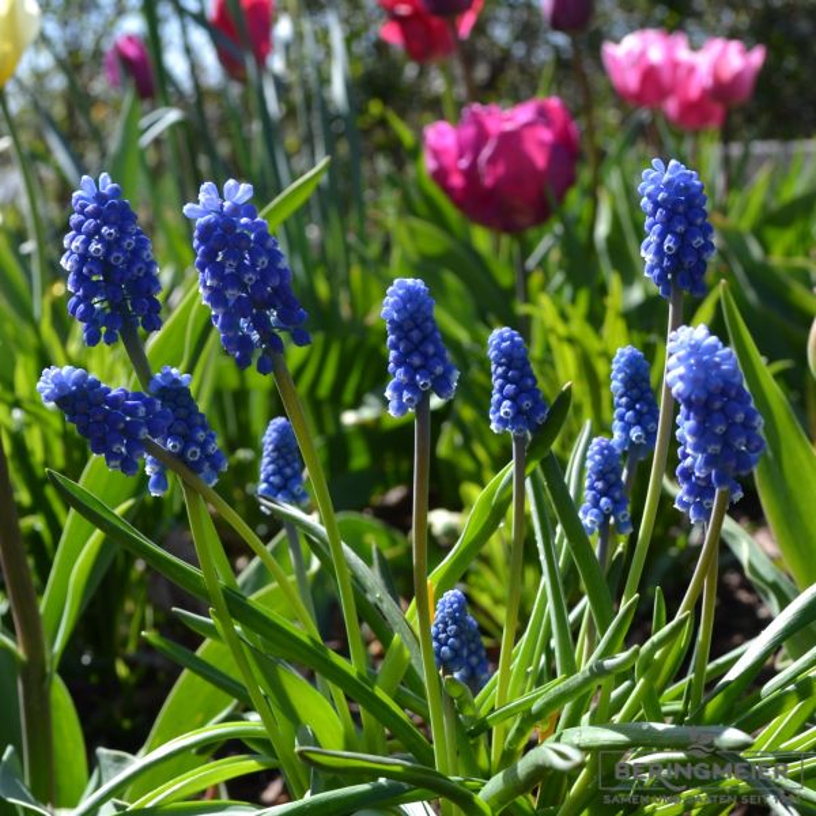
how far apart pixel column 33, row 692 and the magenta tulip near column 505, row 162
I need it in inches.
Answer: 16.1 inches.
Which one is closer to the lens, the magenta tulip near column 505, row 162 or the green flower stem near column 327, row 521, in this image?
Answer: The green flower stem.
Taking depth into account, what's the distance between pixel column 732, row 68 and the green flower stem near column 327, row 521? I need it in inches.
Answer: 28.3 inches.
